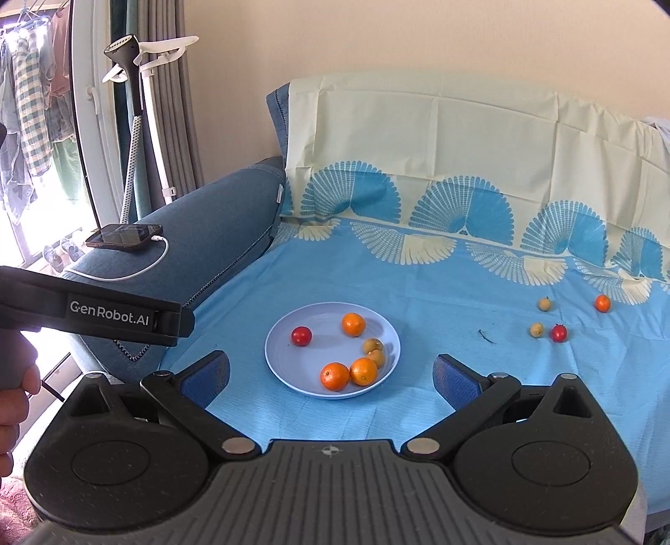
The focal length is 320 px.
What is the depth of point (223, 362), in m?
0.120
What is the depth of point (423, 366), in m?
0.420
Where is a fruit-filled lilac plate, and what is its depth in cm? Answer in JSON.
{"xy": [285, 356], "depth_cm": 44.3}
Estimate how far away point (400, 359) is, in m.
0.436
